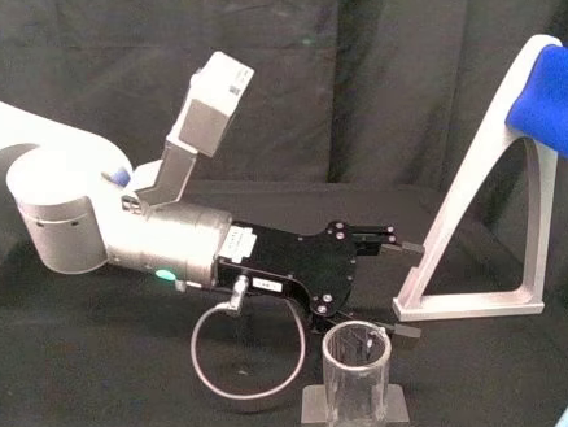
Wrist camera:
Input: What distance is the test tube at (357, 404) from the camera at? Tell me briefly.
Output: The depth of the test tube at (357, 404) is 5.0 in.
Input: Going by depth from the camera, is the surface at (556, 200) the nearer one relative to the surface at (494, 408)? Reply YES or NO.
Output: NO.
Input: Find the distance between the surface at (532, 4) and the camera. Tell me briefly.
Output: The distance from the camera to the surface at (532, 4) is 28.3 in.
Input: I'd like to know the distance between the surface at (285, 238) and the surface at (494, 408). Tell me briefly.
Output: A string stretched from the surface at (285, 238) to the surface at (494, 408) would measure 9.1 in.
